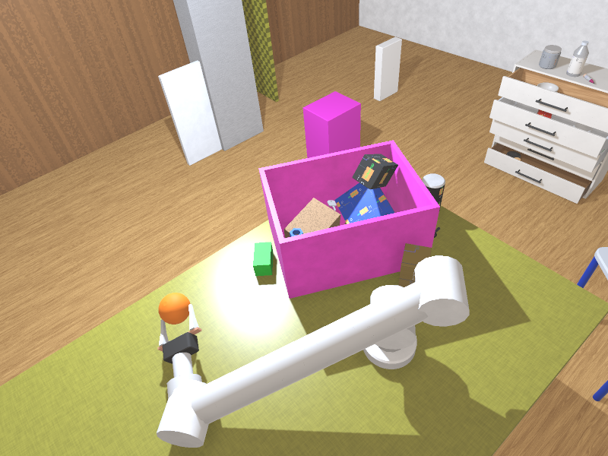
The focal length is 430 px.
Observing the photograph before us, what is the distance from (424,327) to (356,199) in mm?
412

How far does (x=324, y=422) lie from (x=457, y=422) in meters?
0.279

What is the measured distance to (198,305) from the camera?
1.166 m

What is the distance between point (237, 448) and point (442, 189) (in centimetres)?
87.2

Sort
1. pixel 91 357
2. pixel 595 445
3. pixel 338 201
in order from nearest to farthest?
pixel 91 357 < pixel 338 201 < pixel 595 445

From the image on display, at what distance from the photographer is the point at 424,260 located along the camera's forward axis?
34.54 inches

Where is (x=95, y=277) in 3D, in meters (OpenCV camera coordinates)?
(-1.161, 0.273, 2.394)

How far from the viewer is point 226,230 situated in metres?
2.570

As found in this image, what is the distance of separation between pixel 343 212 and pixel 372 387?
510 millimetres

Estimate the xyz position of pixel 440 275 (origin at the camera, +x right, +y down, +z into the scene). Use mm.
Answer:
(264, 92, 832)

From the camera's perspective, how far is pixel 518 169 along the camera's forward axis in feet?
8.696

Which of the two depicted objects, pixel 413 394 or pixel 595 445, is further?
pixel 595 445

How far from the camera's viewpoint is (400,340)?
920 mm

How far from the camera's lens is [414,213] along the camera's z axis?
40.96 inches

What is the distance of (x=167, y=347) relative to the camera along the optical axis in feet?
3.242

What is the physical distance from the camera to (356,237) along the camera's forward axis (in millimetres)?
1051

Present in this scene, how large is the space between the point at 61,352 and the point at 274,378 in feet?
1.999

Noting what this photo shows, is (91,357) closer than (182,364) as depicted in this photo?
No

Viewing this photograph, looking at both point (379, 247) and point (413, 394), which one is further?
point (379, 247)

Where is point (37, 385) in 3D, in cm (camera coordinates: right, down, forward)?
(-64.2, 38.0, 103.7)

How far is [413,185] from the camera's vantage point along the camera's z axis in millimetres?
1148

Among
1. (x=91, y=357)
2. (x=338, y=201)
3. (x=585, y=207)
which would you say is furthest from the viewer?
(x=585, y=207)

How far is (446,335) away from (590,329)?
1.111 feet
